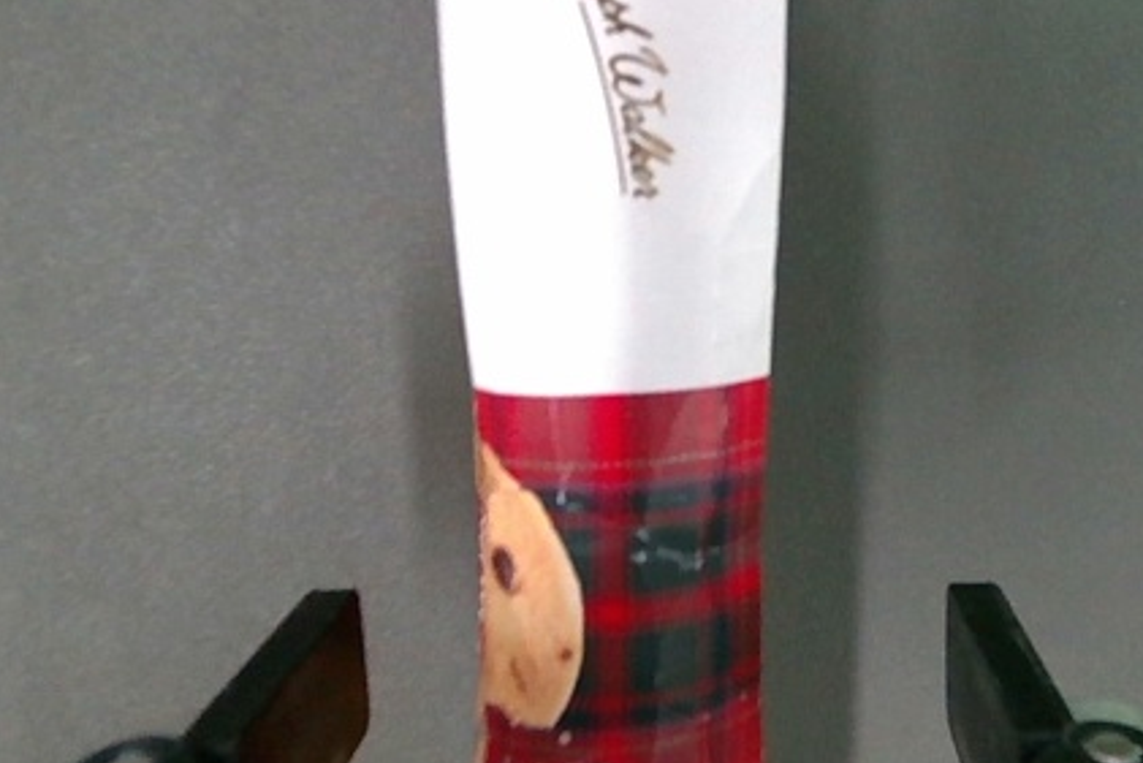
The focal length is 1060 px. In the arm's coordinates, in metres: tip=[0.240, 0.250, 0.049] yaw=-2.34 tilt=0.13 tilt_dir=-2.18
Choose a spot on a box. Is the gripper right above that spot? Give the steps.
Box: pixel (623, 134)
Where the gripper would land: (646, 592)
Gap right in the image ~ -0.003 m
Gap up in the image ~ 0.072 m
Image right, in the arm's axes = (cos(yaw), sin(yaw)) = (cos(-2.34), sin(-2.34)) = (-0.696, -0.718)
Image up, in the arm's axes = (-sin(yaw), cos(yaw)) = (0.718, -0.696)
Move = gap right * image right + gap up * image up = -0.003 * (-0.696, -0.718) + 0.072 * (0.718, -0.696) = (0.054, -0.048) m
Target = tip + move = (0.240, 0.250) + (0.054, -0.048) = (0.294, 0.202) m
Length of the move = sqrt(0.054**2 + (-0.048)**2) = 0.072 m
Lined up (within 0.02 m)? 0.072 >= 0.02, so no
